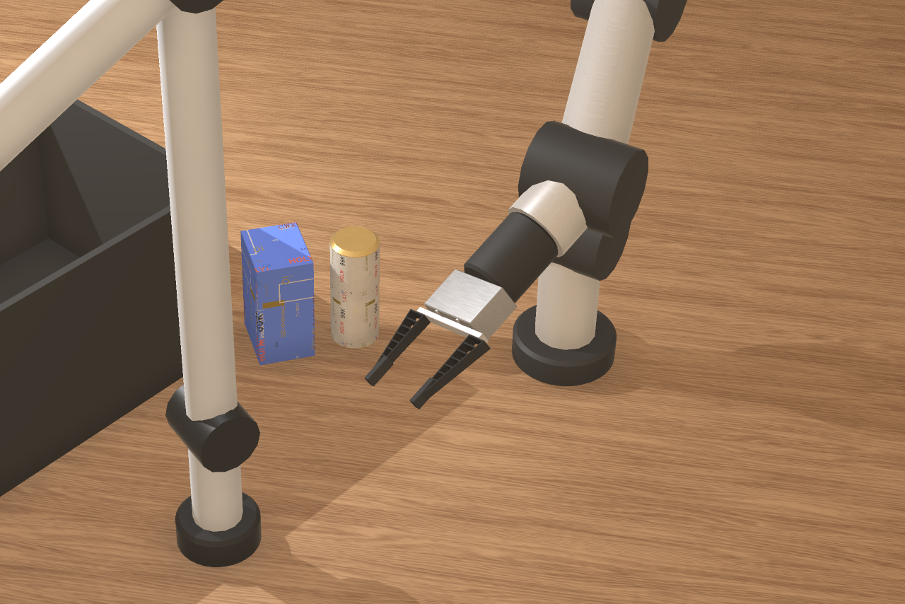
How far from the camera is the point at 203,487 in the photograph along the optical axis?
1944 mm

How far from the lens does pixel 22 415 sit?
2.028 meters

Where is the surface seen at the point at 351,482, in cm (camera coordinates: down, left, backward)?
(18.3, 10.3, -208.7)

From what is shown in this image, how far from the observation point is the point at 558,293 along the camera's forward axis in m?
2.164

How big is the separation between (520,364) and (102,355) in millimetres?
450

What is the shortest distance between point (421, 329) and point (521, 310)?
42.5 cm

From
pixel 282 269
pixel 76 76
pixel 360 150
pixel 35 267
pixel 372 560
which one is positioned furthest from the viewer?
pixel 360 150

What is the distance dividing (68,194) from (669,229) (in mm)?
703

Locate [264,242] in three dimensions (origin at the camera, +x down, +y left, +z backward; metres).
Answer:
(-0.064, 0.200, -2.187)

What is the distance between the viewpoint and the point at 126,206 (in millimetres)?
2244

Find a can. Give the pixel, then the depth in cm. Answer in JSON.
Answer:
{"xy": [354, 287], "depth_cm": 219.4}

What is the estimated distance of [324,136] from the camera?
2576mm

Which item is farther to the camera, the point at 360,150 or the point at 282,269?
the point at 360,150

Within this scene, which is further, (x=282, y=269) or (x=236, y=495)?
(x=282, y=269)

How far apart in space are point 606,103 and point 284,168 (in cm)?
68.4

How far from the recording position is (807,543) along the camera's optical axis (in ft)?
6.688

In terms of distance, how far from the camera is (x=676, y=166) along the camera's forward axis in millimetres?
2547

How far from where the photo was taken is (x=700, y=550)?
202.6cm
